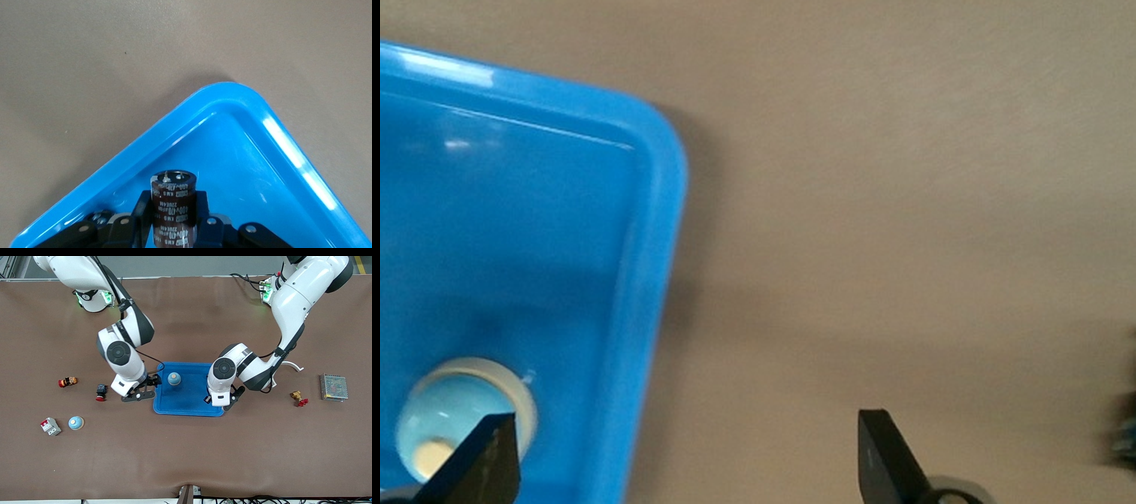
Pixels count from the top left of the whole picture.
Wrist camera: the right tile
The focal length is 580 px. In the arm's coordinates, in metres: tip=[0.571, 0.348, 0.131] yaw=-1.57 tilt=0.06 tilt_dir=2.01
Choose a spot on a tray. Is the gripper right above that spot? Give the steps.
Tray: at (646, 343)
Going straight down, the gripper lands at: (715, 291)
Gap right in the image ≈ -0.031 m
Gap up in the image ≈ -0.016 m
Image right, in the arm's axes = (cos(yaw), sin(yaw)) = (cos(-1.57), sin(-1.57)) = (0.001, -1.000)
Image up, in the arm's axes = (-sin(yaw), cos(yaw)) = (1.000, 0.001)
Move = gap right * image right + gap up * image up = -0.031 * (0.001, -1.000) + (-0.016) * (1.000, 0.001) = (-0.016, 0.031) m
Goal = tip + move = (0.571, 0.348) + (-0.016, 0.031) = (0.555, 0.379) m
Length of the move = sqrt((-0.016)^2 + 0.031^2) = 0.035 m
Lined up (within 0.02 m)? 0.035 >= 0.02, so no
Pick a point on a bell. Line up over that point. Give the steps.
Bell: at (453, 424)
Going straight down, the gripper lands at: (715, 291)
Gap right in the image ≈ -0.121 m
Gap up in the image ≈ -0.052 m
Image right, in the arm's axes = (cos(yaw), sin(yaw)) = (cos(-1.57), sin(-1.57)) = (0.001, -1.000)
Image up, in the arm's axes = (-sin(yaw), cos(yaw)) = (1.000, 0.001)
Move = gap right * image right + gap up * image up = -0.121 * (0.001, -1.000) + (-0.052) * (1.000, 0.001) = (-0.052, 0.121) m
Goal = tip + move = (0.571, 0.348) + (-0.052, 0.121) = (0.519, 0.469) m
Length of the move = sqrt((-0.052)^2 + 0.121^2) = 0.132 m
Lined up already (within 0.02 m)? 0.132 >= 0.02, so no
